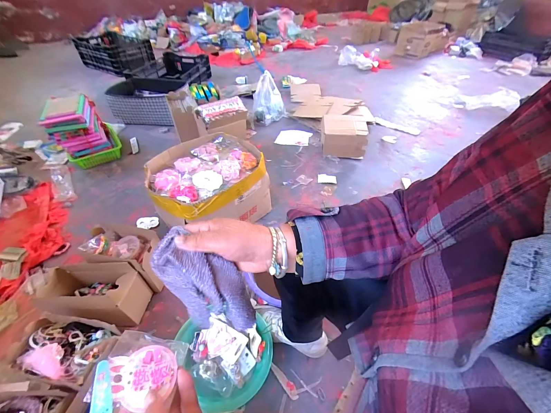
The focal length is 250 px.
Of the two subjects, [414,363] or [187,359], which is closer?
[414,363]

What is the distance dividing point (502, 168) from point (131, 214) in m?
1.247

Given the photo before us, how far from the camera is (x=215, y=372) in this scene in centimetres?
61.4

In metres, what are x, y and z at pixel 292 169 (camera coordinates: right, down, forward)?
(0.089, -0.195, 1.323)

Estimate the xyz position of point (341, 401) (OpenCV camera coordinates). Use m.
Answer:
(0.110, 0.325, 0.417)

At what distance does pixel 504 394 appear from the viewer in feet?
0.473

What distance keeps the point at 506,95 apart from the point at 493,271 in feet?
8.374

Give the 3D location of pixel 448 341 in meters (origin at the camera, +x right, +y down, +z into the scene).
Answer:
(0.129, 0.100, 0.186)

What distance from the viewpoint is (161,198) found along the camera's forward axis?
2.526 ft

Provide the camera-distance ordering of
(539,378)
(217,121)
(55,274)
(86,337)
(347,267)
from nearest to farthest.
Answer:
(539,378) < (347,267) < (86,337) < (55,274) < (217,121)

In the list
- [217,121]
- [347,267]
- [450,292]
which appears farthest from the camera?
[217,121]

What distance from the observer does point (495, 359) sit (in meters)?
0.139

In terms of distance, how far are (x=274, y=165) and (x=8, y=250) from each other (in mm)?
1124

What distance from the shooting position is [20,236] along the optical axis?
97.1cm

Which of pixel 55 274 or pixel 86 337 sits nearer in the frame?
pixel 86 337

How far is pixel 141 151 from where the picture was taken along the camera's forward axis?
146.5cm

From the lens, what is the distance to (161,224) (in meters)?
1.042

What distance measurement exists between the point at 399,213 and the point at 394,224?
0.017 m

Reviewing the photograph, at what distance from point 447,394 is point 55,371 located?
26.88 inches

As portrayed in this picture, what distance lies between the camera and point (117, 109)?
165.4cm

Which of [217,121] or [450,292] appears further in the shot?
[217,121]

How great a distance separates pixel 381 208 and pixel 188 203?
1.853 feet

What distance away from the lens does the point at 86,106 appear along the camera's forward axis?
1318 millimetres
